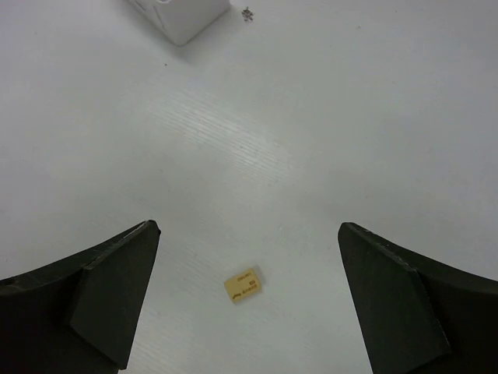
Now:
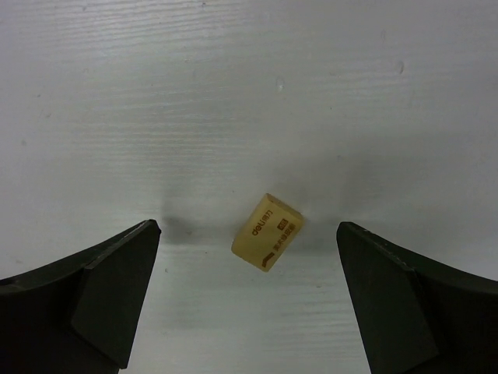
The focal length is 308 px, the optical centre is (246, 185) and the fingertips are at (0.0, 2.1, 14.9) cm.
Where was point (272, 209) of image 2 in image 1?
[252, 273]
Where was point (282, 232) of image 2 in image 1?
[250, 286]
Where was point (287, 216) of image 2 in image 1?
[255, 279]
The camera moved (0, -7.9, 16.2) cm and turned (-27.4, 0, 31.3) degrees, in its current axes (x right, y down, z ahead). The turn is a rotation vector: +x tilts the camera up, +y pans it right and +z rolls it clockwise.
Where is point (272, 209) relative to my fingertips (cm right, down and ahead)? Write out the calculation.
Same point in image 1: (252, 273)
Lens distortion: small
Without the rotation = (252, 273) rotated by (27.4, 0, -31.3) degrees = (256, 114)
Parallax in y = 114 - 209 = -95 px
Pixels from centre = 114 - 185 = -71 px
Depth = (focal length * move down - pixels from centre * move ahead) / parallax = (308 * (-7.9) - (-71) * 16.2) / (-95) = (-2433.2 - (-1150.2)) / (-95) = -1283 / (-95) = 13.5 cm
Right of the camera = (x - centre x) * depth / focal length = (272 - 246) * 13.5 / 308 = 1.1 cm
Down from the camera = (y - centre y) * depth / focal length = (209 - 185) * 13.5 / 308 = 1.1 cm
From the fingertips = (right, down, depth) - fingertips = (1.1, 1.1, 13.5) - (0.0, 2.1, 14.9) = (1.1, -1.0, -1.4) cm
Between the fingers? maybe
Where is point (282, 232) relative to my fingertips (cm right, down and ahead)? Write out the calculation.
Same point in image 1: (250, 286)
Lens distortion: small
Without the rotation = (250, 286) rotated by (27.4, 0, -31.3) degrees = (261, 126)
Parallax in y = 126 - 232 = -106 px
Pixels from centre = 126 - 185 = -59 px
Depth = (focal length * move down - pixels from centre * move ahead) / parallax = (308 * (-7.9) - (-59) * 16.2) / (-106) = (-2433.2 - (-955.8)) / (-106) = -1477.4 / (-106) = 13.9 cm
Right of the camera = (x - centre x) * depth / focal length = (282 - 246) * 13.9 / 308 = 1.6 cm
Down from the camera = (y - centre y) * depth / focal length = (232 - 185) * 13.9 / 308 = 2.1 cm
From the fingertips = (right, down, depth) - fingertips = (1.6, 2.1, 13.9) - (0.0, 2.1, 14.9) = (1.6, 0.0, -1.0) cm
Between the fingers? yes
